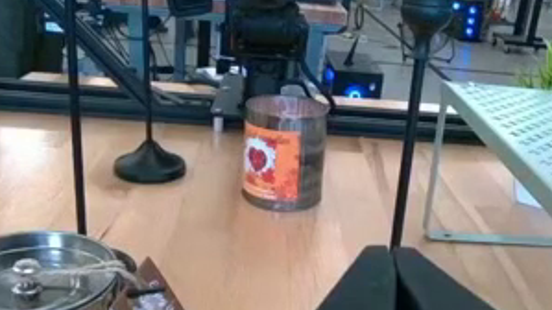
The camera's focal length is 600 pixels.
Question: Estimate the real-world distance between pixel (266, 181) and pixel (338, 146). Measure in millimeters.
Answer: 200 millimeters

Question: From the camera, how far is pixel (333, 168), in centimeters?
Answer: 65.3 centimeters

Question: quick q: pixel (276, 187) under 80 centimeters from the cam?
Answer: yes

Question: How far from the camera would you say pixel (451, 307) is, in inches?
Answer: 3.0 inches

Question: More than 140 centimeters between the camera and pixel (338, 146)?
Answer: no

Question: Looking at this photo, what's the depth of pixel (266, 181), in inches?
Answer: 21.3 inches

